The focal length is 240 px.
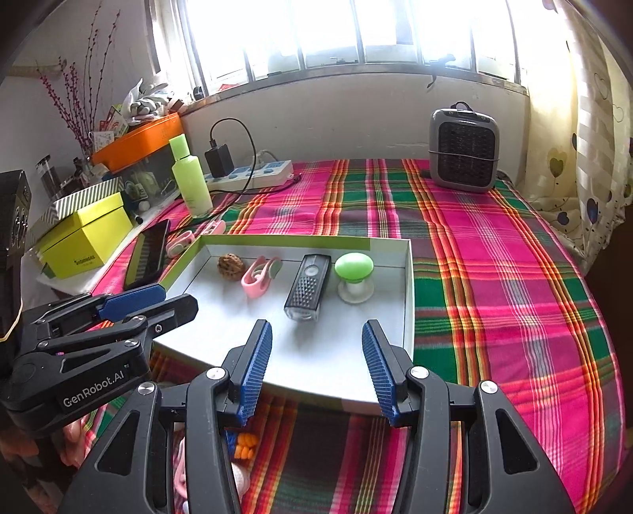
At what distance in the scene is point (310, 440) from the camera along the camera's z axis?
0.131 meters

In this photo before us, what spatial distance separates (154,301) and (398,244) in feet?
0.692

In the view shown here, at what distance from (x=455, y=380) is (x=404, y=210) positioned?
0.228 m

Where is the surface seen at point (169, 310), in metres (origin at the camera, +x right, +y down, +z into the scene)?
(-0.088, 0.027, 0.127)

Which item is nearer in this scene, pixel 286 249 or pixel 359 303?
pixel 359 303

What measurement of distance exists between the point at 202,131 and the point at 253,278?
57.1 centimetres

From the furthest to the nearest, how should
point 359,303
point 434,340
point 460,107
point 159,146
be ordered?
point 159,146, point 460,107, point 359,303, point 434,340

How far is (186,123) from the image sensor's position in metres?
0.544

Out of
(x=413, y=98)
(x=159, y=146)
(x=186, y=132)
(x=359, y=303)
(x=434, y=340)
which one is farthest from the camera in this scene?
(x=186, y=132)

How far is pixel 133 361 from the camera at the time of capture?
0.241ft

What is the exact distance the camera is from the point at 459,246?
23.8 cm

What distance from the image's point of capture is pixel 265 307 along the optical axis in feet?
0.728

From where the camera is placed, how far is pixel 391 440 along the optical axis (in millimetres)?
121

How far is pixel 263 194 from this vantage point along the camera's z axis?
0.416 metres

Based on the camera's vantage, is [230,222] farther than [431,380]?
Yes

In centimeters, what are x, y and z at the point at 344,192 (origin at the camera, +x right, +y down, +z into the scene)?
(4.8, -11.5, 37.2)

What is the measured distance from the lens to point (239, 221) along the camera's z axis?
35.4 centimetres

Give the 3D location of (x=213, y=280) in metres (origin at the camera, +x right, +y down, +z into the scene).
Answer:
(-0.115, 0.017, 0.261)

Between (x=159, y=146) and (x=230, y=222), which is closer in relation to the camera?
(x=230, y=222)

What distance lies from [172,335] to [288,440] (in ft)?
0.514

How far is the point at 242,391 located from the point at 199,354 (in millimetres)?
148

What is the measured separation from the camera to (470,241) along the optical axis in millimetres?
243

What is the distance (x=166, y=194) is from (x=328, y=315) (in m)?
0.584
